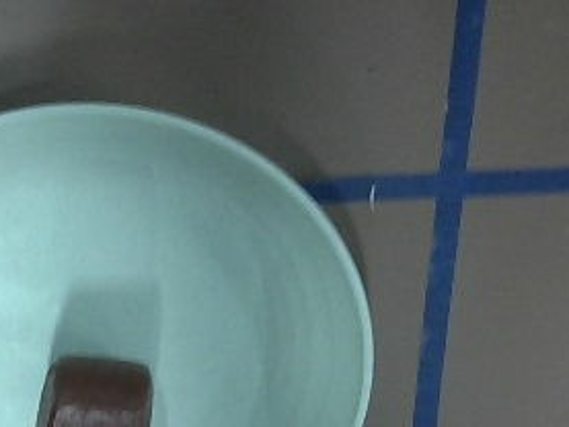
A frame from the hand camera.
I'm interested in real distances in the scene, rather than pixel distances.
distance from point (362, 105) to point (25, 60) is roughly 11 centimeters
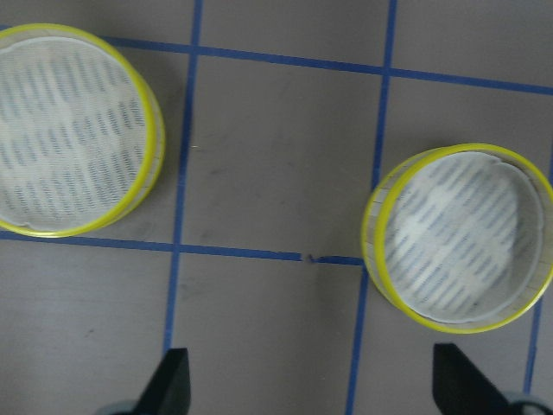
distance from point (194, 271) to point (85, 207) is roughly 14 centimeters
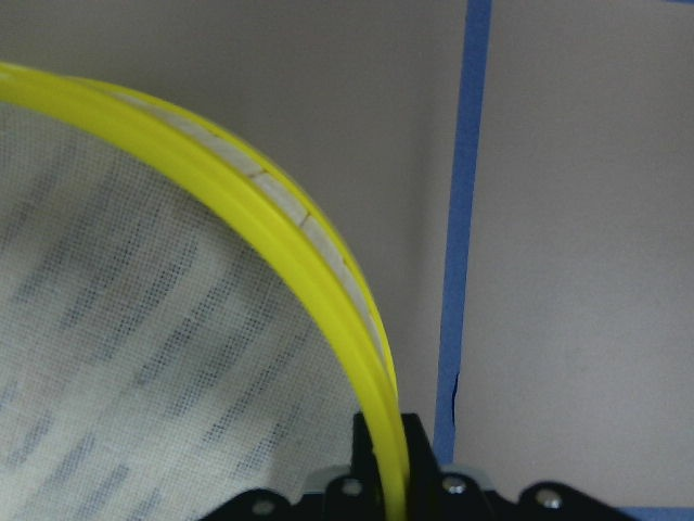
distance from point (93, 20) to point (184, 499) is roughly 18 centimeters
